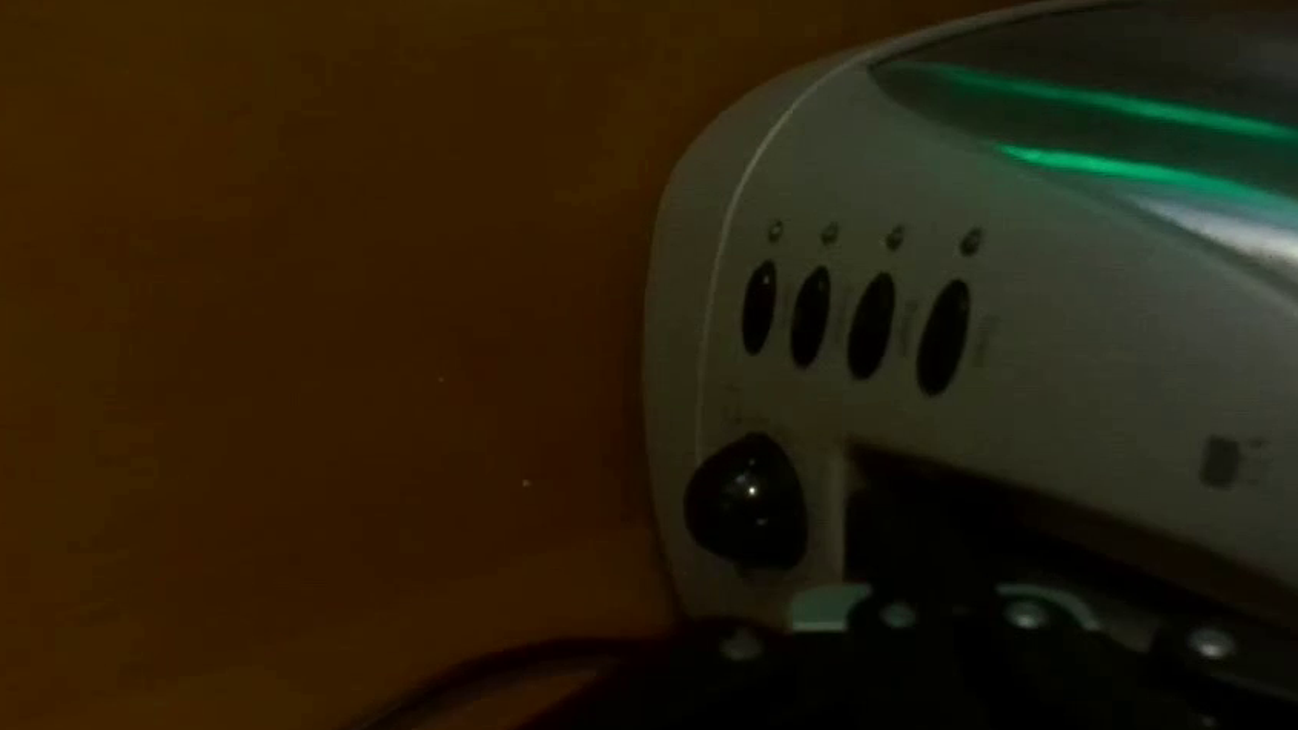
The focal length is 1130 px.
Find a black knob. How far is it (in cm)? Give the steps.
Position in the image: (750, 504)
Endpoints: (745, 435), (745, 567)
Size in pixels = 567 - 435 = 132 px
True size: about 2.4 cm
Depth = focal length * true size / size in pixels = 1130 * 2.4 / 132 = 20.5 cm
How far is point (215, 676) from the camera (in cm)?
23.4
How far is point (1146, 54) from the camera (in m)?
0.189
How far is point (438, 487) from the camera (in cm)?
24.8
